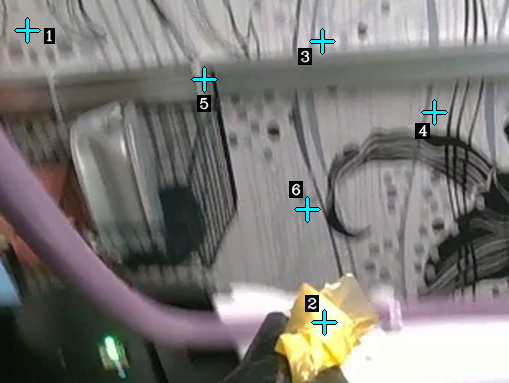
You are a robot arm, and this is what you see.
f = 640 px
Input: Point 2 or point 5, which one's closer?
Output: Point 2
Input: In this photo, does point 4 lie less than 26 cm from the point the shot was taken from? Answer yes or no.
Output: No
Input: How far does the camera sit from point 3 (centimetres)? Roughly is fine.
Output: 64 cm
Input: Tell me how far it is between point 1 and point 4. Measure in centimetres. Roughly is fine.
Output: 43 cm
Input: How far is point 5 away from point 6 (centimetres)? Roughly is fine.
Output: 19 cm
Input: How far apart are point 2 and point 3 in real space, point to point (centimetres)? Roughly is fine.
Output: 54 cm
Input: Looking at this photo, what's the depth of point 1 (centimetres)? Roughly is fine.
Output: 70 cm
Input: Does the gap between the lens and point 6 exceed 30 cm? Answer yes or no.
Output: Yes
